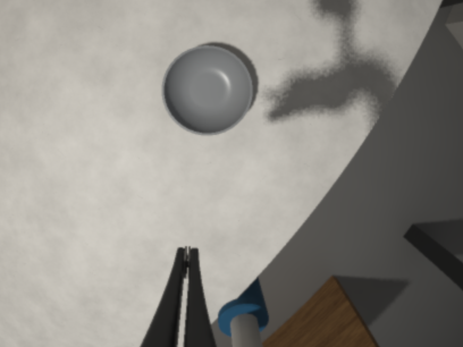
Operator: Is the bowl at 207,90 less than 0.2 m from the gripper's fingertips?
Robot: no
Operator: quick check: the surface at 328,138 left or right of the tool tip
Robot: The surface at 328,138? right.
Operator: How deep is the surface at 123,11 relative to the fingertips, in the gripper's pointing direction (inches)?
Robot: Around 9.6 in to go.
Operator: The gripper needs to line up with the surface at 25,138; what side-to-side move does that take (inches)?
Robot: Should be 10.4 in left.
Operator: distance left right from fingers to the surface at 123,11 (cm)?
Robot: Roughly 10.0 cm left.
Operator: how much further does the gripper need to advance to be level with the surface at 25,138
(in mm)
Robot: Estimated 236 mm.
